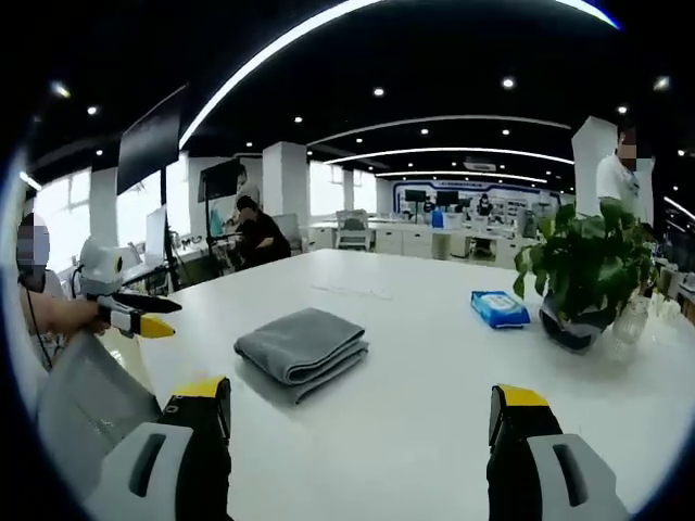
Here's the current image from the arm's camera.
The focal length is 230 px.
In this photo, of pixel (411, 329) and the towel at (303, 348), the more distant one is pixel (411, 329).
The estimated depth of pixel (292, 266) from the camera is 106.5 cm.
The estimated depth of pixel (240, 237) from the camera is 215.3 cm.
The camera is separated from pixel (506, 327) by 44.3 cm.
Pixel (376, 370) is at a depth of 34.4 cm.
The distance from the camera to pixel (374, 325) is 49.9 cm.
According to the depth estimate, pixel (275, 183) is 392.9 cm from the camera.
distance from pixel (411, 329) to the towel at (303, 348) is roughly 24.2 cm
